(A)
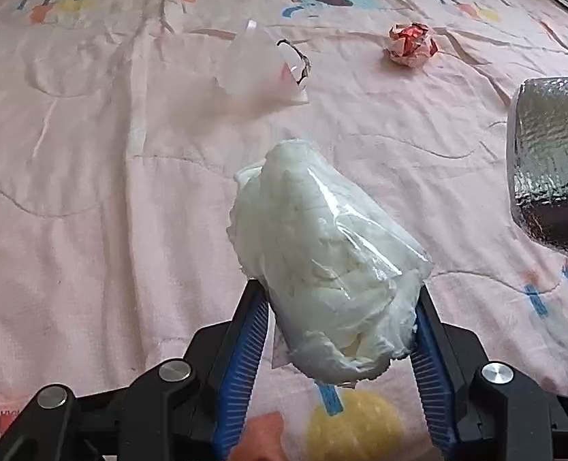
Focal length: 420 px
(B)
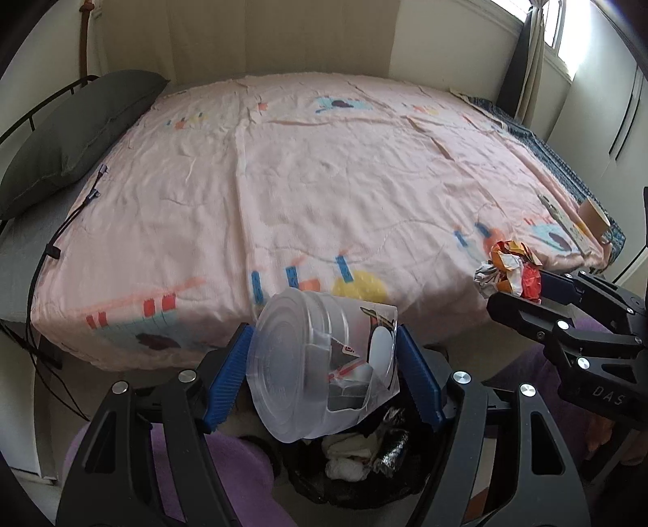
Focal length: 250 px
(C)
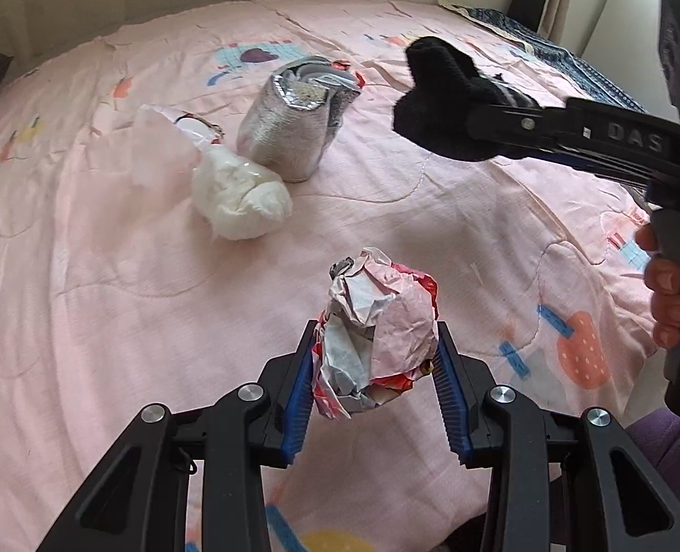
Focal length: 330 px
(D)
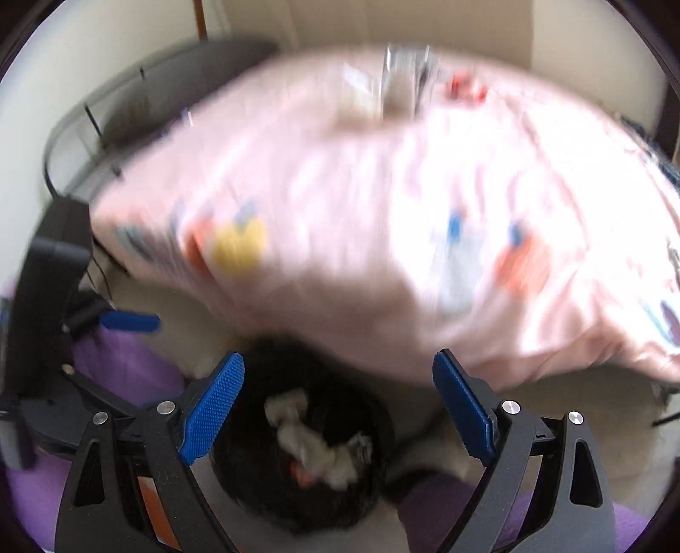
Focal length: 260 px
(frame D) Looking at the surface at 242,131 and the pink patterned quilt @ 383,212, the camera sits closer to the pink patterned quilt @ 383,212.
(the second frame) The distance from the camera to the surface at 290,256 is 21 cm.
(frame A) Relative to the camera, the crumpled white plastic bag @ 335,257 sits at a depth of 10 cm.
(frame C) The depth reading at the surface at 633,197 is 28 cm.
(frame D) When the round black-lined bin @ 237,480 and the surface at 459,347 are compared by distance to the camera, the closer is the surface at 459,347.
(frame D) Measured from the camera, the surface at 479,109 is 25 cm away.
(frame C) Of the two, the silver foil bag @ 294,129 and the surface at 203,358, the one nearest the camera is the surface at 203,358.
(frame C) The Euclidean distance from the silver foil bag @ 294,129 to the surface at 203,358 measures 13 cm.
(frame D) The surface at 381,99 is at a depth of 21 cm.
